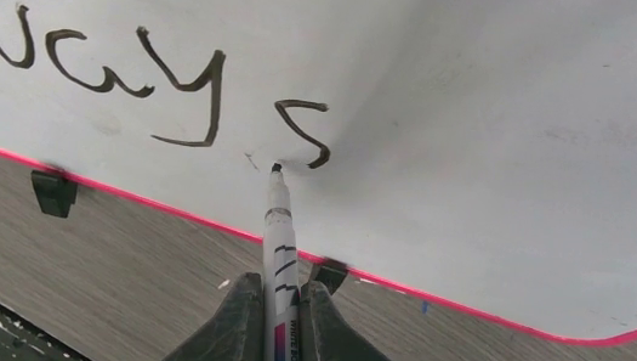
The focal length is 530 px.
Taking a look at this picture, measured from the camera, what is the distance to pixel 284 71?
0.150 metres

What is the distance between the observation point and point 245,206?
22.7 centimetres

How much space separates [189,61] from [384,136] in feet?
0.204

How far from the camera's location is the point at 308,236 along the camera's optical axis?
23.6cm

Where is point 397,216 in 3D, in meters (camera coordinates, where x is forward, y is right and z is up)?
(0.201, 0.030, -0.014)

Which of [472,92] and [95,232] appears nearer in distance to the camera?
[472,92]

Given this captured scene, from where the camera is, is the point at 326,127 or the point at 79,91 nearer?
the point at 326,127

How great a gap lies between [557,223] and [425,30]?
3.48 inches

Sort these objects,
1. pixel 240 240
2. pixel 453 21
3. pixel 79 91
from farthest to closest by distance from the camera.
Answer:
pixel 240 240 > pixel 79 91 > pixel 453 21

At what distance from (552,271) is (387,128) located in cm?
9.7

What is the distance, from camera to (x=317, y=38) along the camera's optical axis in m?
0.137

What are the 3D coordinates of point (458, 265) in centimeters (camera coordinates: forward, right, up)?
(22.1, 5.8, -3.6)

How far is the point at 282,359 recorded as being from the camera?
10.8 cm

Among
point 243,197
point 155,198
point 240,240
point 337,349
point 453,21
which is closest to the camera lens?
point 337,349

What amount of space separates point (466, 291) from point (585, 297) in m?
0.048

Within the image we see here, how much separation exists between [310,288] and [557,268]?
118 millimetres

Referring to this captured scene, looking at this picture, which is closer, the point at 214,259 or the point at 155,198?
the point at 155,198

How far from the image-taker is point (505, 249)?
0.199 m

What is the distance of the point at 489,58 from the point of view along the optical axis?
5.03 inches

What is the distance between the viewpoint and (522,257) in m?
0.201

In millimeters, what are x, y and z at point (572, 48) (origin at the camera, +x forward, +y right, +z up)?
(120, 55, 29)

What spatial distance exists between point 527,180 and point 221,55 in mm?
98

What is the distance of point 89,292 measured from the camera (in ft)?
0.982
